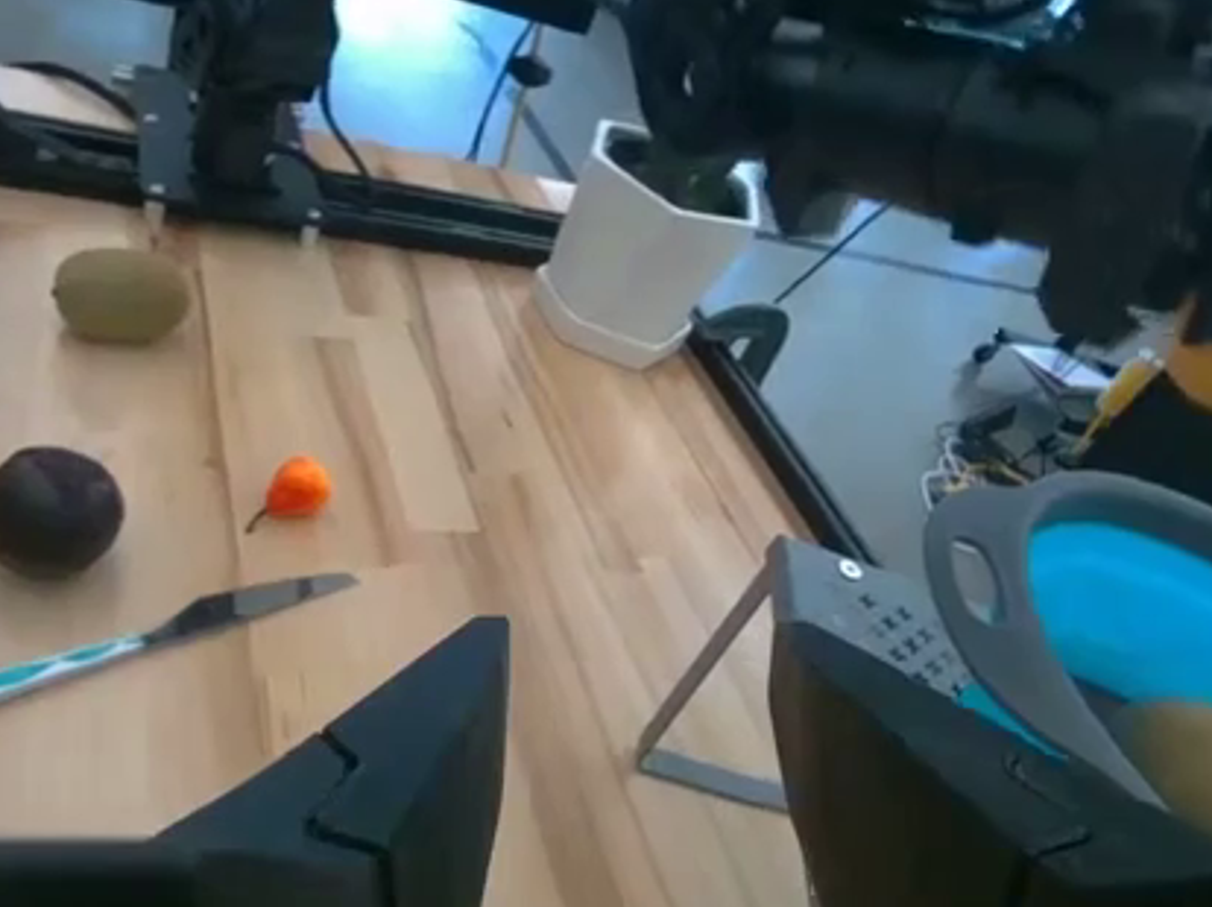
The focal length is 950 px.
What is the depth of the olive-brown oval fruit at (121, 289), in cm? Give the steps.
Real span ≈ 5.1 cm
Opposite edges: (121, 250), (121, 340)
Span in the image = 340 - 250 = 90 px
Distance from the camera = focal length × real span / span in the image = 950 × 5.1 / 90 = 53.8 cm
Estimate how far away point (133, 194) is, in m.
0.654
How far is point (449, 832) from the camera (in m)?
0.077
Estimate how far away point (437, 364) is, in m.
0.653
